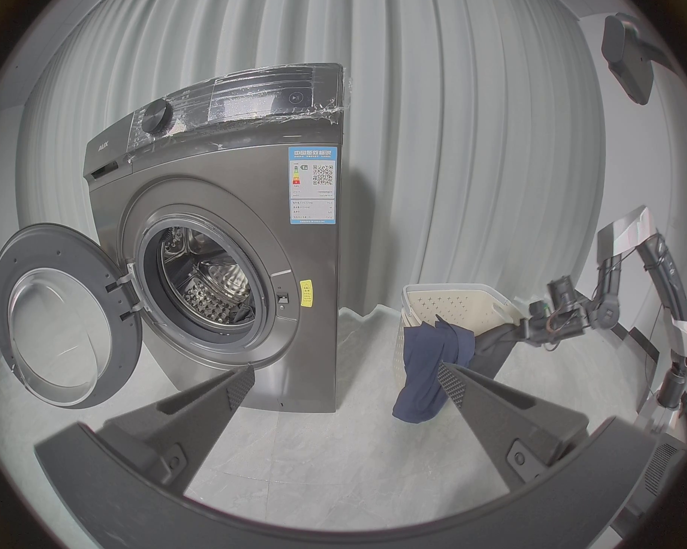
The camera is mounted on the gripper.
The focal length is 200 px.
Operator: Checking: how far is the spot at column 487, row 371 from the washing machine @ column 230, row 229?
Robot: ~69.3 cm
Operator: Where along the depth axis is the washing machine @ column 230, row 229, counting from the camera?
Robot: ~28.5 cm
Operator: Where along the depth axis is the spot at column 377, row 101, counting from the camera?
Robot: ~57.1 cm
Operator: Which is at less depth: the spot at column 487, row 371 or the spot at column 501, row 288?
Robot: The spot at column 487, row 371
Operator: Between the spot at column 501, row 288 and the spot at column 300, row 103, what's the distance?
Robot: ~147.2 cm
